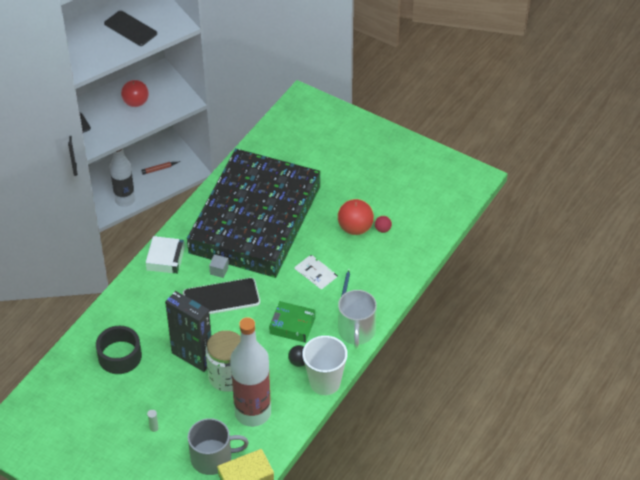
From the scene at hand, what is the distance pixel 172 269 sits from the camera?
3.529 metres

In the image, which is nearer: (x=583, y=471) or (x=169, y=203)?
(x=583, y=471)

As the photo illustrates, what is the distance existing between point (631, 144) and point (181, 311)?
6.494 ft

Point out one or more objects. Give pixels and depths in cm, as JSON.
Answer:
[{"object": "block", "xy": [219, 266], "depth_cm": 351.1}, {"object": "ball", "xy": [296, 356], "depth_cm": 334.3}]

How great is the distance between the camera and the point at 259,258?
3496 mm

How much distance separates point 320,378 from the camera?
3.268 meters

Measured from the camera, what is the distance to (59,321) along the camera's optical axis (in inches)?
170.84

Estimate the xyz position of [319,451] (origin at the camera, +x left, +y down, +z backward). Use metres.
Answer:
(0.001, 0.538, -4.070)

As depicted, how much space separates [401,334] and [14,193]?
1091 mm

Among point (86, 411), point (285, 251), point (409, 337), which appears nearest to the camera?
point (86, 411)

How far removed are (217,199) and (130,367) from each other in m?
0.466

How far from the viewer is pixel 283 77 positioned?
4.274 metres

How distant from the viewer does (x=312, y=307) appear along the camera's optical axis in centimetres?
347.8

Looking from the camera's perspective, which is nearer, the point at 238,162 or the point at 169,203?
the point at 238,162

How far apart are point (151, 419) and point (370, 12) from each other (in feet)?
6.910

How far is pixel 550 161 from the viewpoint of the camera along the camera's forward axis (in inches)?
185.51

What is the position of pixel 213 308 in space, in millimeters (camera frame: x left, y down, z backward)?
(231, 148, -3466)

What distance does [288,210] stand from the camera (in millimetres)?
3583
